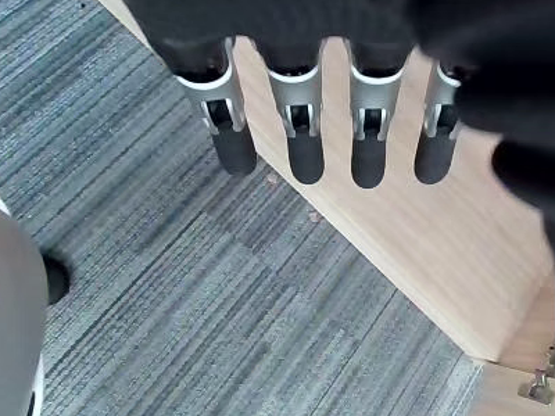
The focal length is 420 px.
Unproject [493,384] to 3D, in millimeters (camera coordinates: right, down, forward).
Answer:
(344, 283, 607)

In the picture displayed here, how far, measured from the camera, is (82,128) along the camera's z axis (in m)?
0.59

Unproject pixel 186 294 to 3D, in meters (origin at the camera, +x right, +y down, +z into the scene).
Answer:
(-0.119, 0.117, 0.586)

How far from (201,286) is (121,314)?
0.10 m

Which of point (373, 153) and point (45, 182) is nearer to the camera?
point (373, 153)

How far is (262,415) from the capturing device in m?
0.58

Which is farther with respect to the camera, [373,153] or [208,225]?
[208,225]

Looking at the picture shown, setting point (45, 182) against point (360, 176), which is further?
point (45, 182)

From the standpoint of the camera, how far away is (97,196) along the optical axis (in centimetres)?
58.3

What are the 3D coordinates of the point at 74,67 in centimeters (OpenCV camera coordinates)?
(-24.6, -17.1, 60.5)

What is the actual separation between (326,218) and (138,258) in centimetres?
26.9

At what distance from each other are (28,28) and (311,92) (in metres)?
0.60

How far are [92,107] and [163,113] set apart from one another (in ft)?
0.27

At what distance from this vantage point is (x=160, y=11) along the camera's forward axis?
7.1 centimetres

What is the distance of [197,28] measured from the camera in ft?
0.24

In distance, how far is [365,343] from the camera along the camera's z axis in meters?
0.64

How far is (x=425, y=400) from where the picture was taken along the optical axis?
0.65 meters

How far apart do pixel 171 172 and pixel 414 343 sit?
45.5 centimetres

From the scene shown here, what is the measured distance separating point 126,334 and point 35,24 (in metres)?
0.40

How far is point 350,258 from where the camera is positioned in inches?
25.85

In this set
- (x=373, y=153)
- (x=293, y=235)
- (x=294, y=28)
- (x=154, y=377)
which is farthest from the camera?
(x=293, y=235)

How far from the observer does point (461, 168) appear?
66.6cm

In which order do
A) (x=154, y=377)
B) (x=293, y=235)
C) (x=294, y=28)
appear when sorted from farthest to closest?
(x=293, y=235)
(x=154, y=377)
(x=294, y=28)
